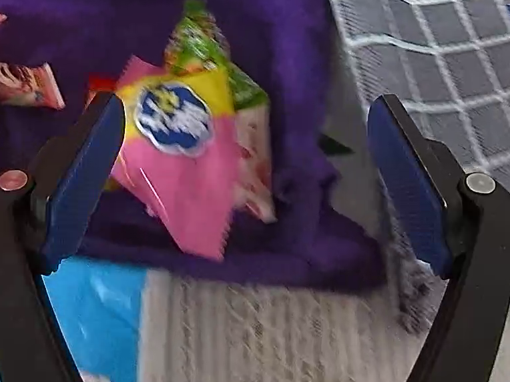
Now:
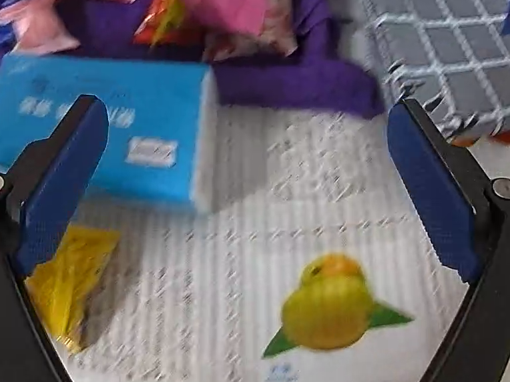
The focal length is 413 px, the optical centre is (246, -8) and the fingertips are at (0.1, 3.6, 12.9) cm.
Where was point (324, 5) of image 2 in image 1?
[316, 154]
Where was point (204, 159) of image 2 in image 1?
[152, 369]
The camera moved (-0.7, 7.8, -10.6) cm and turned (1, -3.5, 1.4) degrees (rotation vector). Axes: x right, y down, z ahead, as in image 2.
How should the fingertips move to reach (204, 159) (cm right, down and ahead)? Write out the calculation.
In image 1: (152, 369)
Lens distortion: too large to triangulate
Depth: about 22.2 cm
Right of the camera: about -2.4 cm
Down from the camera: about 9.5 cm
Offset = (right, down, depth) - fingertips = (-2.4, 9.5, 22.2) - (0.1, 3.6, 12.9) = (-2.5, 5.9, 9.3) cm
Would closing now pinch that exact spot? no
